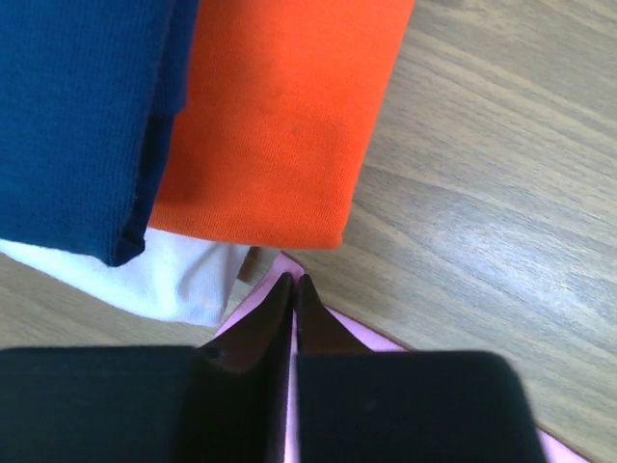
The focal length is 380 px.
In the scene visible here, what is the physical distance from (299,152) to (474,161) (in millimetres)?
75

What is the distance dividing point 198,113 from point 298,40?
31 millimetres

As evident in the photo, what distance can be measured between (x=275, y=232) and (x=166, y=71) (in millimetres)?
50

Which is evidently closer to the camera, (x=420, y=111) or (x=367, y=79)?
(x=367, y=79)

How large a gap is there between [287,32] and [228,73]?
18 mm

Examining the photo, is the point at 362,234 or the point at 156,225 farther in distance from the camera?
the point at 362,234

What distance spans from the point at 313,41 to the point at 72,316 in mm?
153

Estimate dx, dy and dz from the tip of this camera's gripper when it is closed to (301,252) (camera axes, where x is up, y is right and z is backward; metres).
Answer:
(0.012, 0.002, -0.002)

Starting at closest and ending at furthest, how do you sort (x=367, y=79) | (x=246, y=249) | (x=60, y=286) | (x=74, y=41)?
1. (x=74, y=41)
2. (x=367, y=79)
3. (x=246, y=249)
4. (x=60, y=286)

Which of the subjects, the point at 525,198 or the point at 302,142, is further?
the point at 525,198

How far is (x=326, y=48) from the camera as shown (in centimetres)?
9.3

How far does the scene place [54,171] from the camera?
2.45 inches

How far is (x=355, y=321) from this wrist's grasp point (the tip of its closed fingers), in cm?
3.0

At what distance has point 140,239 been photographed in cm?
8.0

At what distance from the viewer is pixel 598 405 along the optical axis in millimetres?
152

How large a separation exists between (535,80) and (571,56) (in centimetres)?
1.4

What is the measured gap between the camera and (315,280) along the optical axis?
15.3 cm

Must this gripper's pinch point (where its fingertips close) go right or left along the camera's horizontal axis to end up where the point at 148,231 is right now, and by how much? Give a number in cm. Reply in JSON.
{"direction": "left", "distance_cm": 4.4}

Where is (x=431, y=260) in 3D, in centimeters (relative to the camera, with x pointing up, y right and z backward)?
(-1.0, 4.7, -14.7)

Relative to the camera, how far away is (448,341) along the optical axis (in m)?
0.152

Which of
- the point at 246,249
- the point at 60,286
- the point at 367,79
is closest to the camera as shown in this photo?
the point at 367,79

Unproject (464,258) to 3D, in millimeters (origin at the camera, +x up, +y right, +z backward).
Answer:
(-9, 59, -146)

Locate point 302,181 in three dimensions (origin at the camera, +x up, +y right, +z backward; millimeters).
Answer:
(15, -2, -102)

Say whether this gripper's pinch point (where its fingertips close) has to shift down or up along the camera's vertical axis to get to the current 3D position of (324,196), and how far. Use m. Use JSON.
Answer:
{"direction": "up", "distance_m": 0.030}

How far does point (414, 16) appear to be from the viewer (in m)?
0.132

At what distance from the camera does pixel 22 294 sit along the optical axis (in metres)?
0.165

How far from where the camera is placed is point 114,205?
6.6 cm
